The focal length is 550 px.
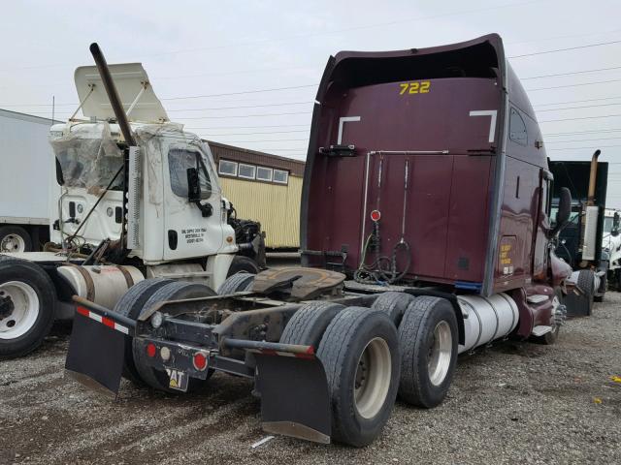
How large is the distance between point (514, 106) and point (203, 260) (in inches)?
183

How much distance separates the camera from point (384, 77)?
671 cm

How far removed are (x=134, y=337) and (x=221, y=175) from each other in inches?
475

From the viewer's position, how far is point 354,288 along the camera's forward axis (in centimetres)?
564

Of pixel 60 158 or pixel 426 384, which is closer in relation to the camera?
pixel 426 384

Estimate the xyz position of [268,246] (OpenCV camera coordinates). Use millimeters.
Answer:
(-1381, 460, 18031)

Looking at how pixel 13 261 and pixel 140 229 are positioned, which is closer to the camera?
pixel 13 261

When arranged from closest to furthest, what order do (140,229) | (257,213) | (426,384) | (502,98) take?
(426,384)
(502,98)
(140,229)
(257,213)

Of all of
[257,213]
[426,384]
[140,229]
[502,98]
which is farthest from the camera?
[257,213]

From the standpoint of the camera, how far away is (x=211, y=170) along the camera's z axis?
308 inches

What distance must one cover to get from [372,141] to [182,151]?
2.60 m

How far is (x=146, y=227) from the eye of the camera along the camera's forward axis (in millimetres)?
7074

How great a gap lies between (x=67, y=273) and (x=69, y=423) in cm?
260

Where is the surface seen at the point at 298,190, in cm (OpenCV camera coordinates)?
(-43, -150, 1955)

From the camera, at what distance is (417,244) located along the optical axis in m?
6.25

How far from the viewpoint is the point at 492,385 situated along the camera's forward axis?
5730 mm

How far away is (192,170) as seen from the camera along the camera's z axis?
7461 millimetres

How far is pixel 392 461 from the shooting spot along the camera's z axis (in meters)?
3.67

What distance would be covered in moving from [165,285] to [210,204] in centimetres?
307

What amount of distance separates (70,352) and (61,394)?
62 cm

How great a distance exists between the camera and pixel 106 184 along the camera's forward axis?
7.33m

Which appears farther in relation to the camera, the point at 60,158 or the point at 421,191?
the point at 60,158

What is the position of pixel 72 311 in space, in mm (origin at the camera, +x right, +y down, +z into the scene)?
(-2782, 923, 6438)
